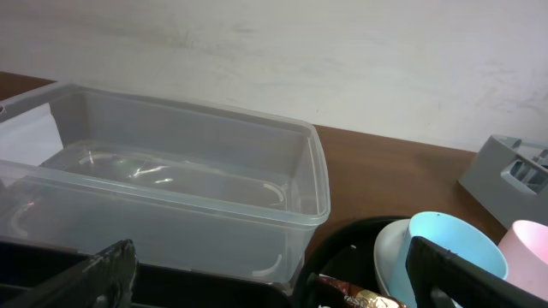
Operator: How far to the side of the end effector does the white plate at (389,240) lie, in mm? Return JSON. Positive means left.
Robot: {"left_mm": -137}
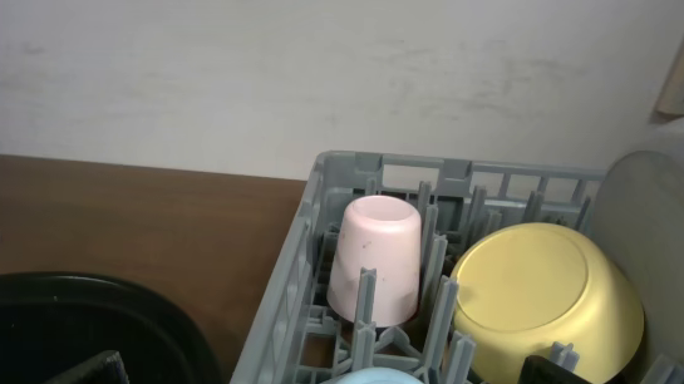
Operator: How far to the side of the end effector does the pale pink cup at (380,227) lie, in mm? Return JSON. Use signs: + is left.
Robot: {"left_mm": -42}
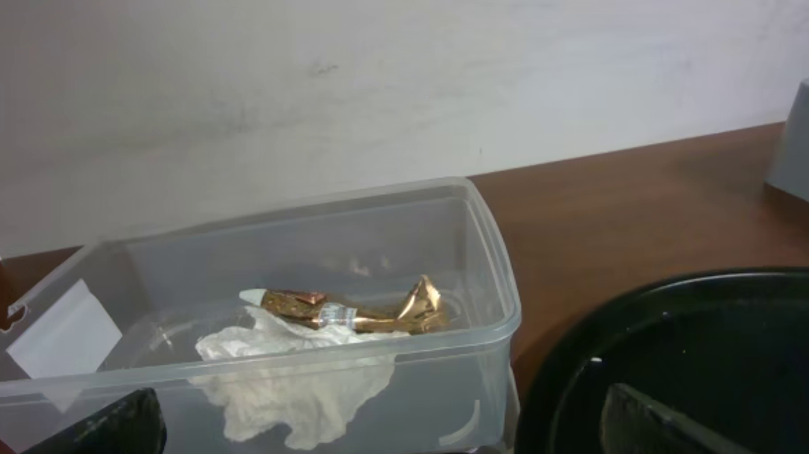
Operator: How far to the side of the end effector does the white tissue at (309,397) lie, in mm? Return JSON. Use signs: + is left.
Robot: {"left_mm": 39}
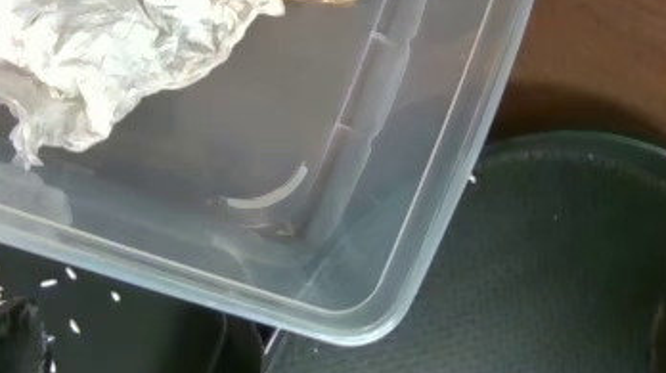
Operator: How far to the side of the end effector does the white tissue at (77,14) lie, in mm? Return JSON. Positive means left.
Robot: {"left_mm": 100}
